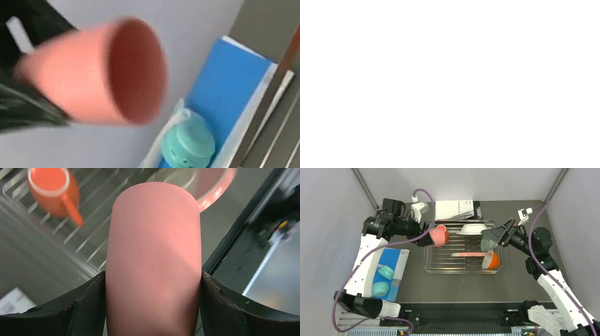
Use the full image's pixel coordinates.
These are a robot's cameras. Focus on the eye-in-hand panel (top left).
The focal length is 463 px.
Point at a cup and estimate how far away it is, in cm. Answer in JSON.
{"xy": [100, 75], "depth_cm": 30.3}
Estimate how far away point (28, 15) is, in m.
0.390
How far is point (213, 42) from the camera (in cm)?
84.8
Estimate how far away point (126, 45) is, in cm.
34.0
